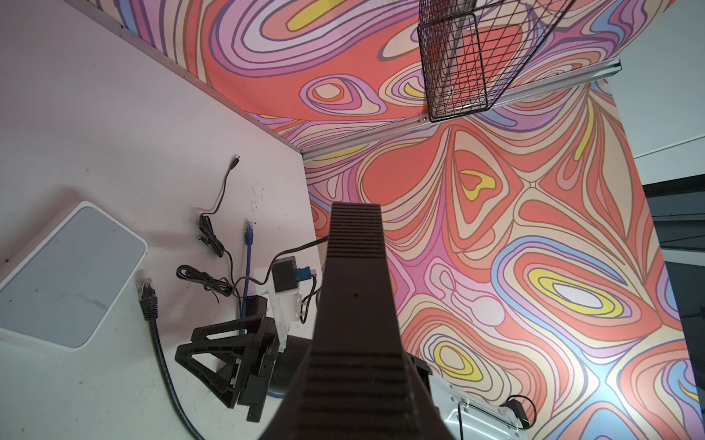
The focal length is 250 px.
closer: point (439, 311) or point (148, 351): Point (148, 351).
straight-line distance point (450, 367) to point (89, 356): 82.0 cm.
greater camera distance (point (448, 223), point (89, 356)): Point (448, 223).
distance camera to point (626, 396): 65.9 cm.
camera range to point (270, 372): 24.8 cm.
lens-to-point (450, 367) distance: 75.8 cm.
